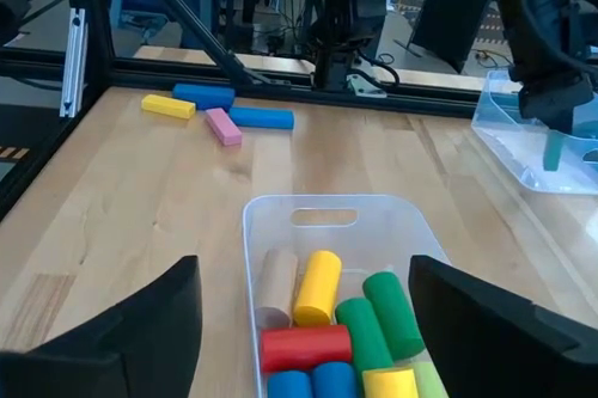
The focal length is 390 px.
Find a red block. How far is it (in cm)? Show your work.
Pixel: (298, 347)
Endpoints: (260, 351), (350, 345)
Apparent size = √((350 - 260)² + (351 - 345)²) = 90 px
Real size ≈ 6.2 cm
Depth = focal length · real size / apparent size = 390 · 6.2 / 90 = 26.9 cm
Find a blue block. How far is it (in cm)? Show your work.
Pixel: (250, 117)
Endpoints: (230, 115), (293, 120)
Apparent size = √((293 - 230)² + (120 - 115)²) = 63 px
Real size ≈ 8.8 cm
Depth = focal length · real size / apparent size = 390 · 8.8 / 63 = 54.5 cm
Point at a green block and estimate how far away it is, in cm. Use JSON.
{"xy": [383, 291], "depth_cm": 30.4}
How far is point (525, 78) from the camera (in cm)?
41.1
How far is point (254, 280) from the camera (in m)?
0.325
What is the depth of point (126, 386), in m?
0.063
